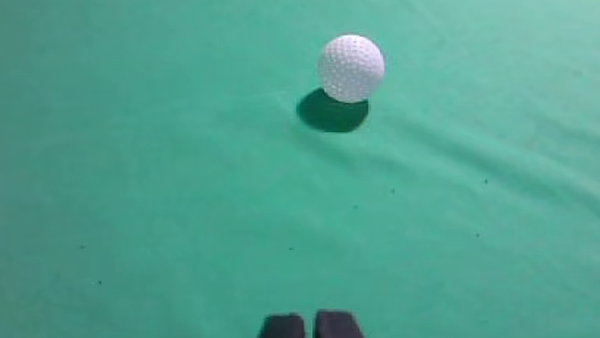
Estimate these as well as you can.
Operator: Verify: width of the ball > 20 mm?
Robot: Yes
